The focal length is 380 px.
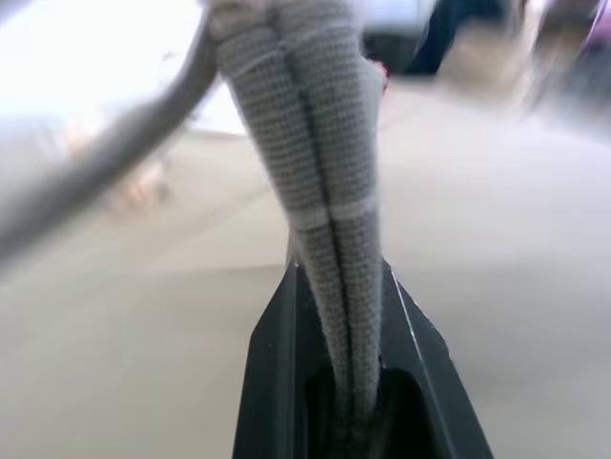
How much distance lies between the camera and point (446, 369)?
0.193ft

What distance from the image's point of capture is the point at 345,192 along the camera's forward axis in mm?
56

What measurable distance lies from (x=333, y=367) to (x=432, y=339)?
1.7 cm

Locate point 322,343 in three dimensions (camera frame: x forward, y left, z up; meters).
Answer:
(0.062, -0.003, -0.019)

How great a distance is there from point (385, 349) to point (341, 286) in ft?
0.041

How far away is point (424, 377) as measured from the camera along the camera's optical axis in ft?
0.185

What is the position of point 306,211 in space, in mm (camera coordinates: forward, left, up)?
(57, 0, 3)

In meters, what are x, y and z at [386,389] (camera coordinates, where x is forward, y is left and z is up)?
(0.059, -0.013, -0.025)

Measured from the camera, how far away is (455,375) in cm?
5.9

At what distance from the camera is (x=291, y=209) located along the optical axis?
0.058 m

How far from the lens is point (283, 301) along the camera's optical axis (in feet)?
0.230

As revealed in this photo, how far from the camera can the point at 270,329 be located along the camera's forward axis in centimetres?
6.5

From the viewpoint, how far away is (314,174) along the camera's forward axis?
0.184 feet

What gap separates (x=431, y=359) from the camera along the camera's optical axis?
0.195 ft
